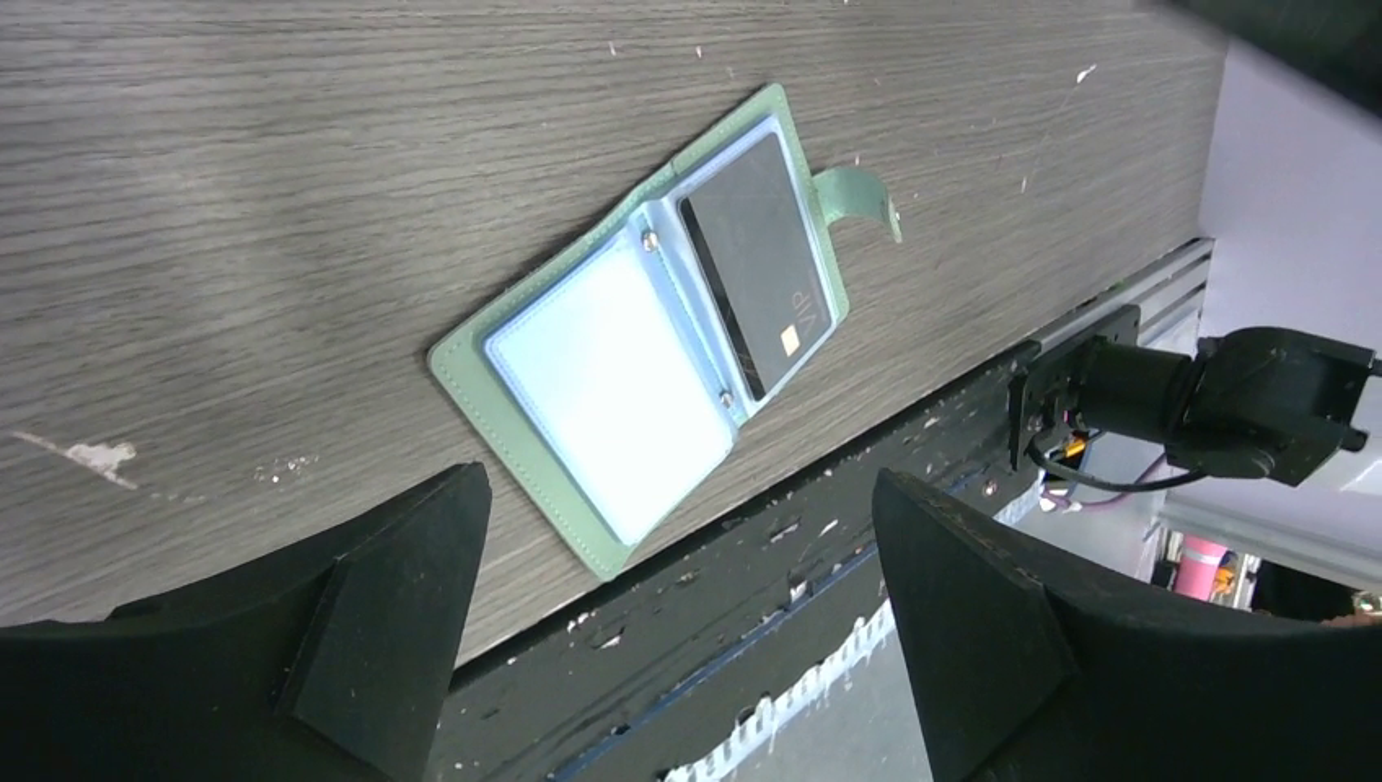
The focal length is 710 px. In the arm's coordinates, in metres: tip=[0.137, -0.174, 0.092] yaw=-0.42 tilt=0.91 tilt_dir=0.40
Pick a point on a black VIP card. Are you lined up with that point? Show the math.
Black VIP card: at (740, 212)
Going straight down, the gripper lands at: (502, 405)
Gap right in the image ≈ 0.091 m
Gap up in the image ≈ 0.055 m
Image right, in the arm's axes = (cos(yaw), sin(yaw)) = (cos(-0.42), sin(-0.42)) = (0.913, -0.408)
Image up, in the arm's axes = (-sin(yaw), cos(yaw)) = (0.408, 0.913)
Move = gap right * image right + gap up * image up = 0.091 * (0.913, -0.408) + 0.055 * (0.408, 0.913) = (0.106, 0.013) m
Target = tip + move = (0.137, -0.174) + (0.106, 0.013) = (0.243, -0.161) m
Length of the move = sqrt(0.106^2 + 0.013^2) = 0.107 m
Lined up (within 0.02 m)? 0.107 >= 0.02, so no
